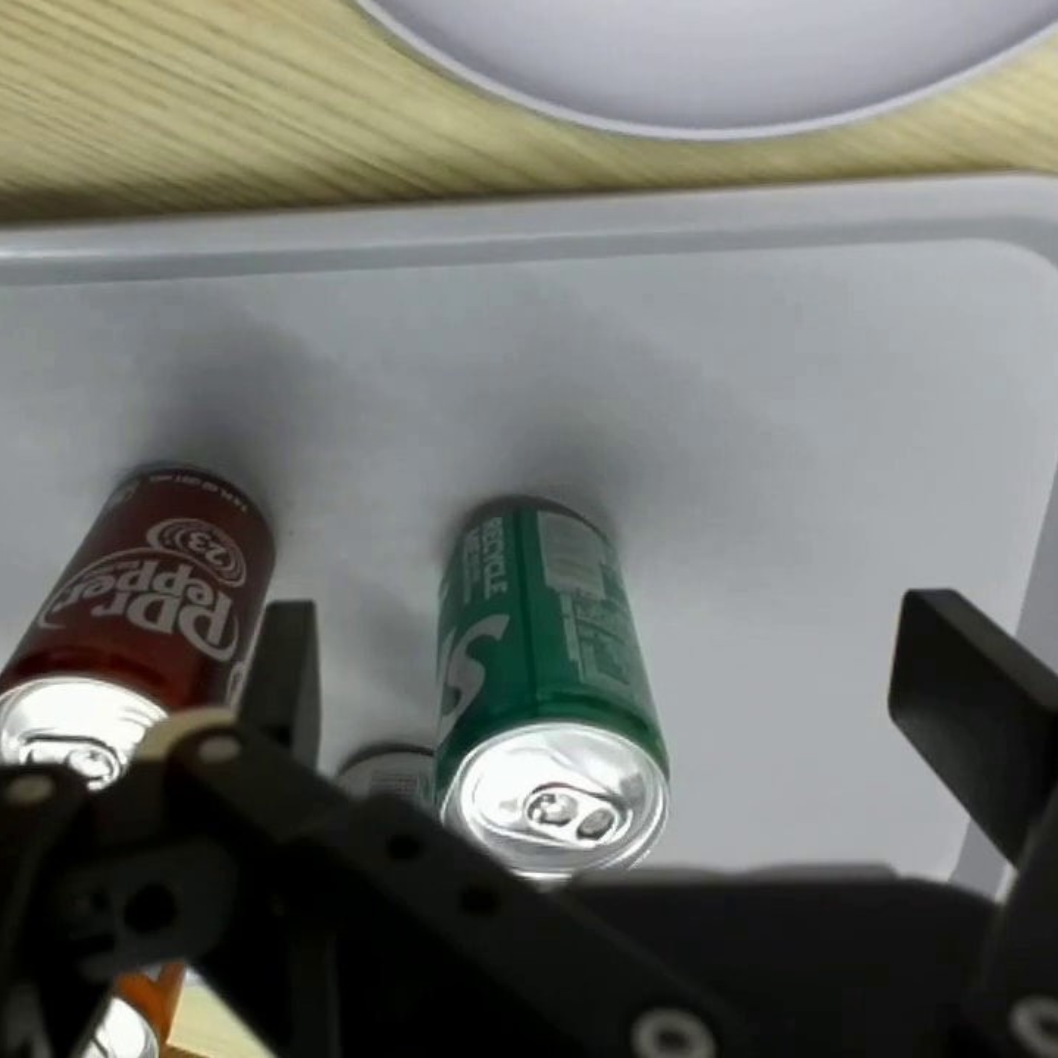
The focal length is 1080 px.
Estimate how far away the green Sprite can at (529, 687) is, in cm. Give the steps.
Physical size: about 5.3 cm
Edges: (438, 680), (652, 698)
Size in pixels = sqrt((652 - 438)^2 + (698 - 680)^2) = 215 px
Distance from the camera = focal length * physical size / size in pixels = 1080 * 5.3 / 215 = 26.6 cm
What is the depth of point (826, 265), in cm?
28.9
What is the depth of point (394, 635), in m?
0.36
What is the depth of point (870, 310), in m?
0.29
